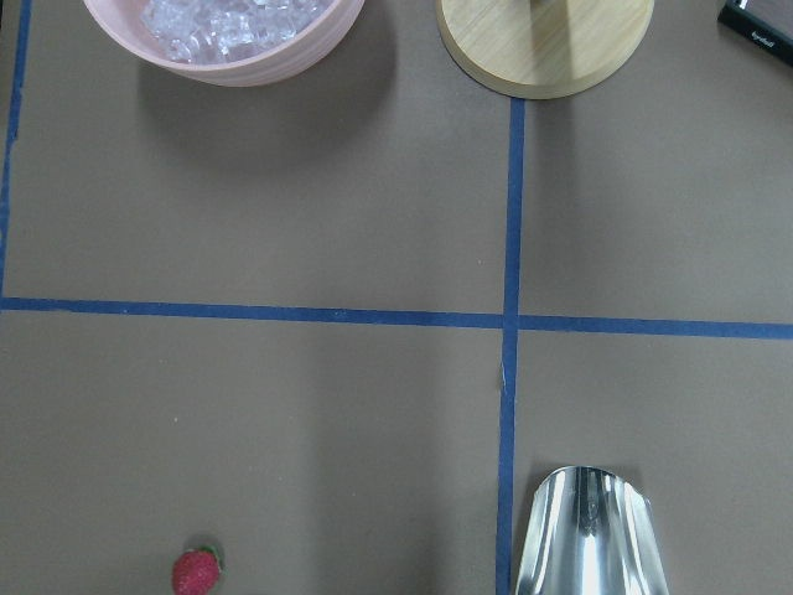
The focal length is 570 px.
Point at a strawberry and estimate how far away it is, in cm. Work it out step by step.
Position in the image: (196, 569)
Endpoints: (172, 570), (219, 570)
Size in pixels = 219 - 172 = 47 px
Real size ~ 3.1 cm
Distance = focal length * real size / size in pixels = 570 * 3.1 / 47 = 37.6 cm
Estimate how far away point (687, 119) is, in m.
0.39
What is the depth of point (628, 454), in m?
0.38
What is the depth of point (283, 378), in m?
0.41
